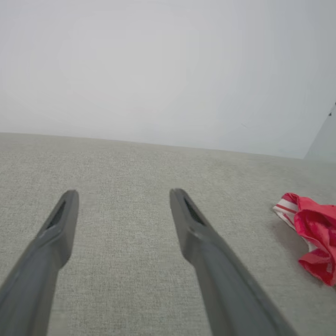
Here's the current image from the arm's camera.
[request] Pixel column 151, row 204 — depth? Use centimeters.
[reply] 31.2
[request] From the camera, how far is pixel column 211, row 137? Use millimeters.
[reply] 747
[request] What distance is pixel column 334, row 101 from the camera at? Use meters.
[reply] 0.778
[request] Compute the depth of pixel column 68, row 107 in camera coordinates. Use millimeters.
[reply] 591
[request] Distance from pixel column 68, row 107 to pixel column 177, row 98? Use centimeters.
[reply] 30.1
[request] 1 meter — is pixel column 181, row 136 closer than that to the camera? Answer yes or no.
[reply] Yes
